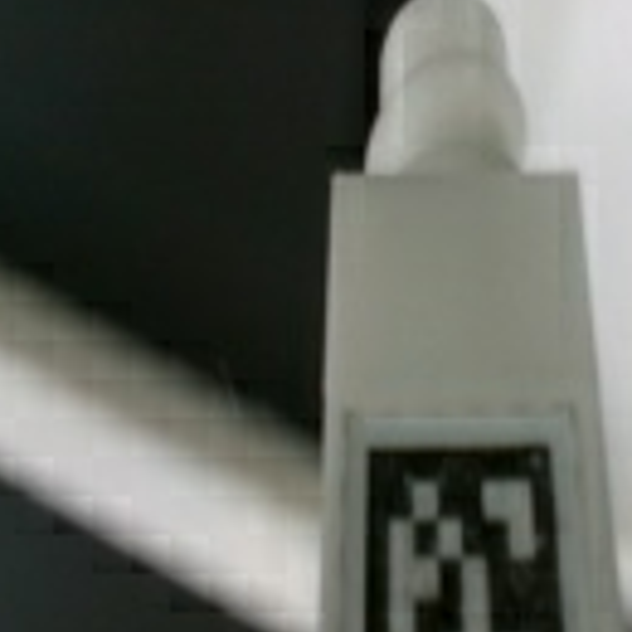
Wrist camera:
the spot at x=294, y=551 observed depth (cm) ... 24.5
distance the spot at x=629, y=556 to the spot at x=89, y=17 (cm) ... 19.8
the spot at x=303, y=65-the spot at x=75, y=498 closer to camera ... spot at x=303, y=65
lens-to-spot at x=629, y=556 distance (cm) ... 24.1
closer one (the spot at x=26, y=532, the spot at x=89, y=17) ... spot at x=89, y=17
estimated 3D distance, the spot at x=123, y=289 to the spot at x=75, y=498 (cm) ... 5.3
